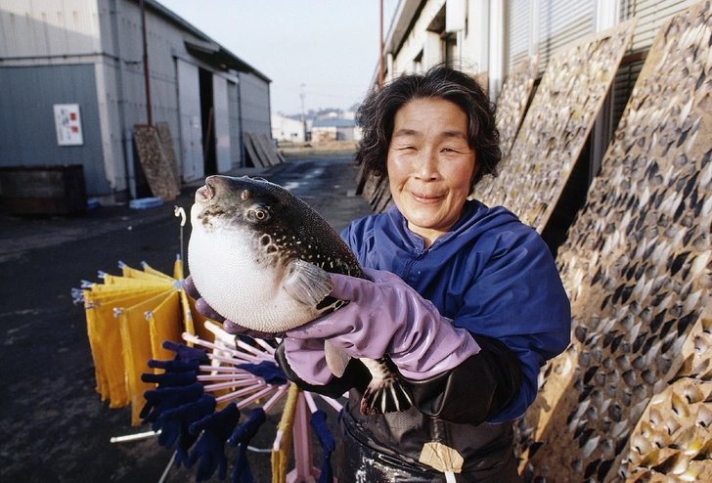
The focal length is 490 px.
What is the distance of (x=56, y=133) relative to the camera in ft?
38.8

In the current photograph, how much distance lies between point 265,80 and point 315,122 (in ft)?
121

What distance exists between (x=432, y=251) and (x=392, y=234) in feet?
0.62

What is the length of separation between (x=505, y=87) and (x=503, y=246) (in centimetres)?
426

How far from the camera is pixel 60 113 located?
38.3 ft

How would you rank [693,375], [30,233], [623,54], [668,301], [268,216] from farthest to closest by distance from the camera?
[30,233] > [623,54] > [668,301] > [693,375] > [268,216]

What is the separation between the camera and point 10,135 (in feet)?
39.2

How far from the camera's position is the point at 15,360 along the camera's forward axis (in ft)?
13.3

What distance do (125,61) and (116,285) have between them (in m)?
11.0

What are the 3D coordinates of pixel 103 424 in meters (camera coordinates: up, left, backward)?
(-1.21, 1.67, -3.22)

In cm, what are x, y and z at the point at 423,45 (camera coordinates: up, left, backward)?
(389, -135, -967)

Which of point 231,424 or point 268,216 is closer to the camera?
point 268,216

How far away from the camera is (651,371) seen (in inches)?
72.2

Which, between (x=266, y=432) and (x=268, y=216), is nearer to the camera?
(x=268, y=216)

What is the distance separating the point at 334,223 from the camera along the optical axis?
919 cm

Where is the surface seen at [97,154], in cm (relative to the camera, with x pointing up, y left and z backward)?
(209, 625, -1177)

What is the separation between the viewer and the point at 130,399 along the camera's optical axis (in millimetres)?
3285

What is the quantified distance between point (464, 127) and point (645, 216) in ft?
4.41

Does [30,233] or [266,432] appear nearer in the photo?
[266,432]

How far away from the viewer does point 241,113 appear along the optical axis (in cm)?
2420

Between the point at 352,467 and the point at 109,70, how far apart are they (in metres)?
12.4

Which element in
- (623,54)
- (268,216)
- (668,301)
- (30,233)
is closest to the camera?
(268,216)

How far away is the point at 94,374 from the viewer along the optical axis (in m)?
3.85
